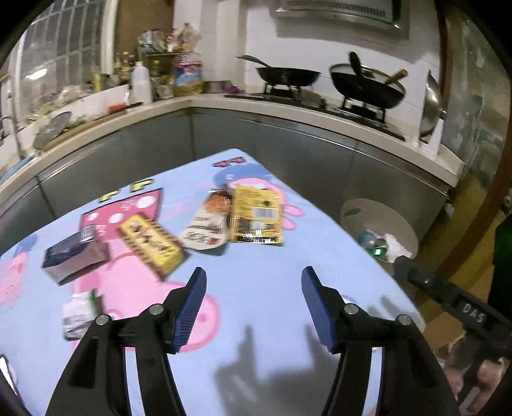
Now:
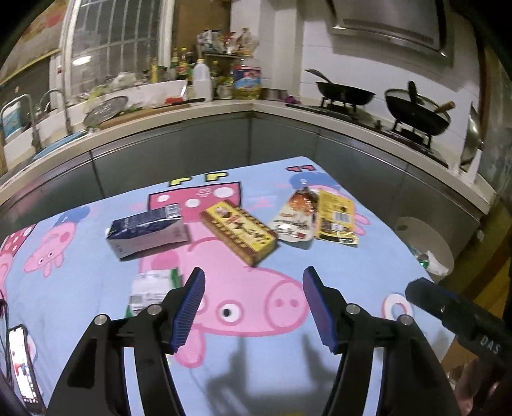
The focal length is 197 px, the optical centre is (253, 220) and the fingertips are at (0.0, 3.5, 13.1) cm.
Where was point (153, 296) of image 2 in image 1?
[79, 318]
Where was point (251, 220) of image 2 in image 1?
[159, 231]
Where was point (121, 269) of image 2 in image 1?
[59, 294]
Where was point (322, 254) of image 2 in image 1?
[238, 258]
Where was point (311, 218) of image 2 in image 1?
[225, 220]
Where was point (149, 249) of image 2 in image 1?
[77, 272]
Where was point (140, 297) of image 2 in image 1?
[70, 319]
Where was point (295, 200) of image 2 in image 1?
[211, 200]
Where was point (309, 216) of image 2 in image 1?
[223, 217]
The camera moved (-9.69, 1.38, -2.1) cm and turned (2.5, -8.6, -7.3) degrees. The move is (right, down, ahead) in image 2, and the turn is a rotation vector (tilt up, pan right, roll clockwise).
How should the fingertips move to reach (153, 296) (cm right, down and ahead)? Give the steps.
Match in image 1: (79, 318)
Lens distortion: too large to triangulate
Estimated depth ≈ 20.4 cm
Right of the camera ≈ -12.1 cm
Down from the camera ≈ 9.3 cm
Offset = (right, down, depth) - fingertips = (-12.1, 9.3, 20.4) - (0.0, 3.5, 13.1) = (-12.1, 5.8, 7.3) cm
Would the fingertips close on that exact spot? no
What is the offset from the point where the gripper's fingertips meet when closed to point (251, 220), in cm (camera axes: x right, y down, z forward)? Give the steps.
Match in image 1: (159, 231)
Lens distortion: too large to triangulate
Estimated depth ≈ 30.8 cm
Right of the camera = (x - centre x) × depth / focal length = (251 - 253) × 30.8 / 197 = -0.3 cm
Down from the camera = (y - centre y) × depth / focal length = (220 - 220) × 30.8 / 197 = 0.0 cm
Offset = (right, down, depth) - fingertips = (-0.3, 0.0, 30.8) - (0.0, 3.5, 13.1) = (-0.3, -3.5, 17.7) cm
Would the fingertips close on that exact spot? no
